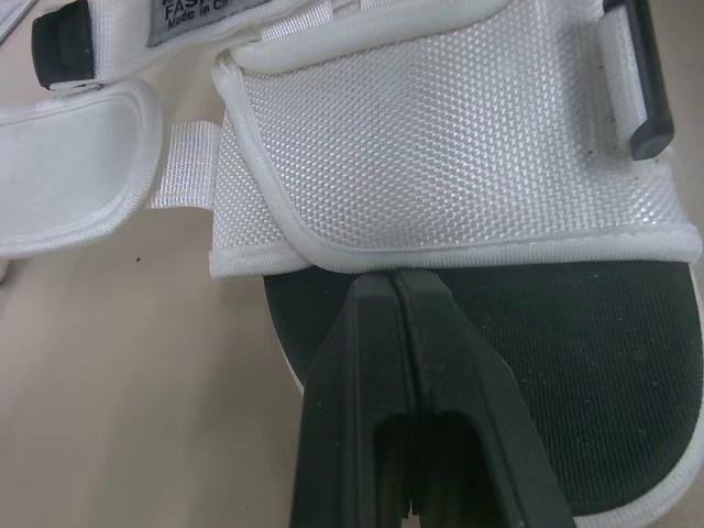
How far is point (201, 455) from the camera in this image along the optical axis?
11.4 centimetres

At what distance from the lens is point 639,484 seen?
70 millimetres

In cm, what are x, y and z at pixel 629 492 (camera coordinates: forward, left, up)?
(7.0, -4.6, -3.8)

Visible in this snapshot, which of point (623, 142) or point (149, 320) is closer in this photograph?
point (623, 142)

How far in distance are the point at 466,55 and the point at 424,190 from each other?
0.095 feet

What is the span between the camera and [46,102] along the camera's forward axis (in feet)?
0.41

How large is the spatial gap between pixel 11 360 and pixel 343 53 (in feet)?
0.56

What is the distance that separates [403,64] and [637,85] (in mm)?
44

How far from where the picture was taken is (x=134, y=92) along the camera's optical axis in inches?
4.68

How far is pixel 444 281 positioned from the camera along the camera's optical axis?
10.2 centimetres

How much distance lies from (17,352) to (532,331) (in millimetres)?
187

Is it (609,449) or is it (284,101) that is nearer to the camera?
(609,449)

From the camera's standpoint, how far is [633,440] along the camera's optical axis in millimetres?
73

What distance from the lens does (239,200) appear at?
10.3cm

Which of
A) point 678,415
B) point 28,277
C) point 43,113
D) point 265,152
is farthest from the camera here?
point 28,277

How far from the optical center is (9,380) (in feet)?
0.52

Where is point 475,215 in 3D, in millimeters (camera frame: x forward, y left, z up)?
(81, -23, 9)

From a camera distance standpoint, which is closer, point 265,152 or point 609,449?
point 609,449

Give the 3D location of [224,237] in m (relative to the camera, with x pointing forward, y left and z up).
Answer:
(0.104, 0.031, 0.007)

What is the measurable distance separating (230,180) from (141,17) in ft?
0.17

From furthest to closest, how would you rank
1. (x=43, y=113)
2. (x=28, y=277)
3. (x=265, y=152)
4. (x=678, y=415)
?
1. (x=28, y=277)
2. (x=43, y=113)
3. (x=265, y=152)
4. (x=678, y=415)

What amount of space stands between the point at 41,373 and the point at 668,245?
193 mm

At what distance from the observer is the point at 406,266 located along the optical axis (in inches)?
3.54
